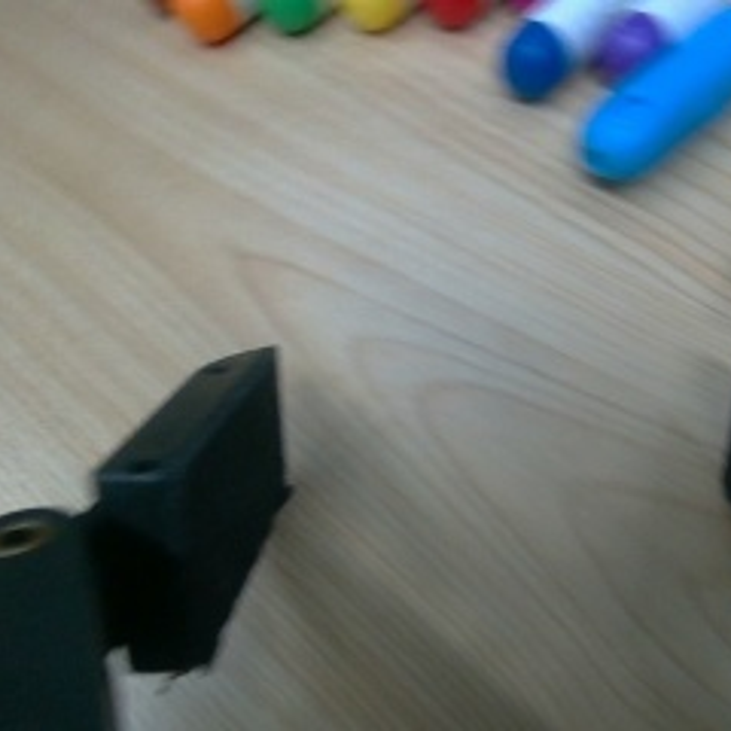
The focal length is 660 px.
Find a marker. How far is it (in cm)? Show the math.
Pixel: (692, 83)
Edges: (678, 47), (725, 107)
Size in pixels = √((725 - 678)² + (107 - 47)²) = 76 px
True size ≈ 1.5 cm
Depth = focal length · true size / size in pixels = 660 · 1.5 / 76 = 13.0 cm
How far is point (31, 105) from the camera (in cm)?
15.2
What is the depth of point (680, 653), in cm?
9.3
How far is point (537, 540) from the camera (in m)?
0.101
